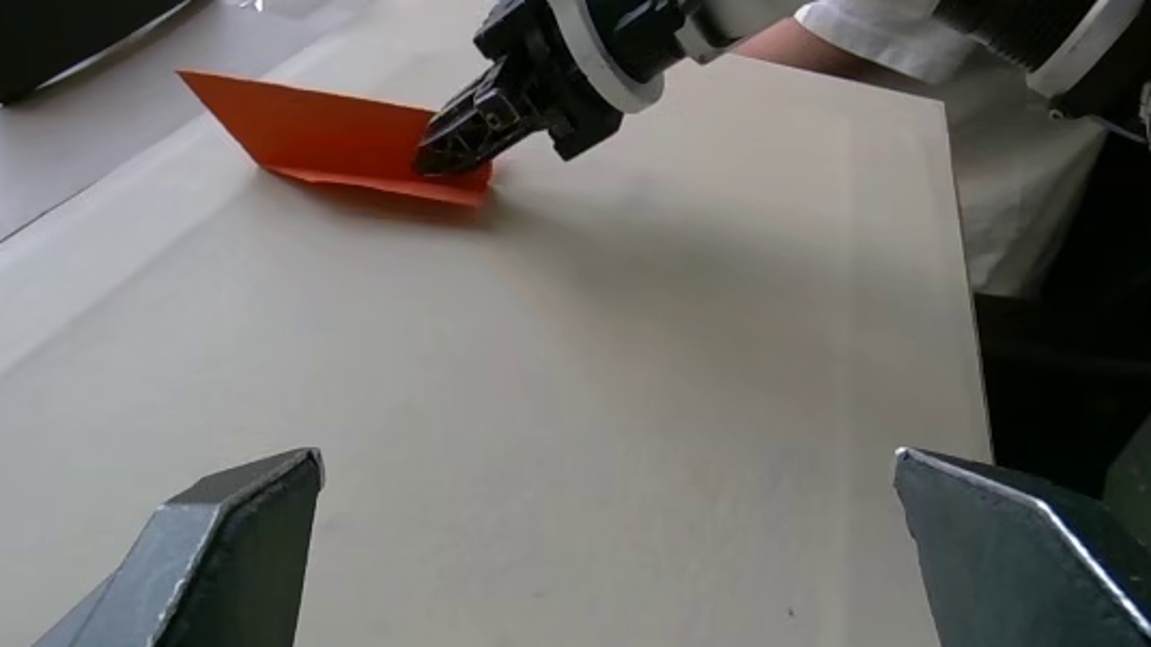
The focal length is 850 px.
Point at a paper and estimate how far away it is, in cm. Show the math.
Position in the image: (313, 136)
Edge pixels: (325, 183), (340, 96)
Apparent size = sqrt((340 - 325)**2 + (183 - 96)**2) = 88 px
Real size ~ 3.9 cm
Depth = focal length * real size / apparent size = 850 * 3.9 / 88 = 37.7 cm
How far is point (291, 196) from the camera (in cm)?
37.9
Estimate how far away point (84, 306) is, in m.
0.30
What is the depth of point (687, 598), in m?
0.24
